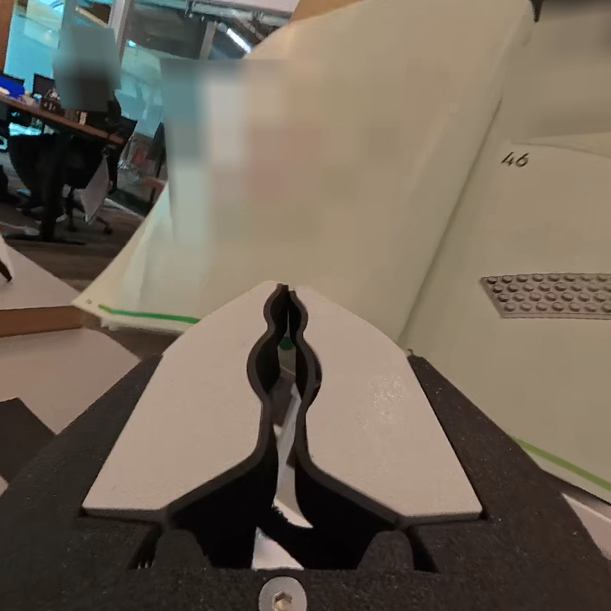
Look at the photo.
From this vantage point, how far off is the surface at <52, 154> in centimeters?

292 cm.

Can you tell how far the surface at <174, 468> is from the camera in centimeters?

7 cm.

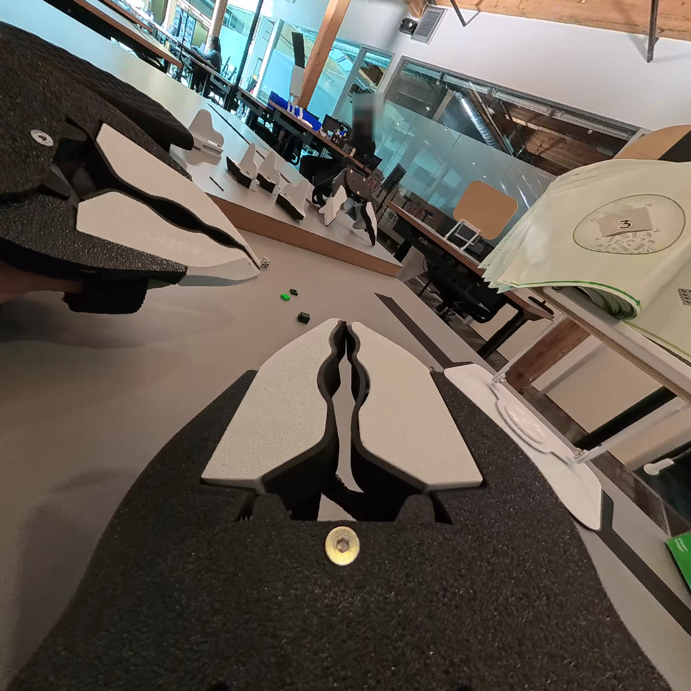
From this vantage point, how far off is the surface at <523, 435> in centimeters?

36 cm.

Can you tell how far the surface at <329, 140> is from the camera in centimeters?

288 cm.

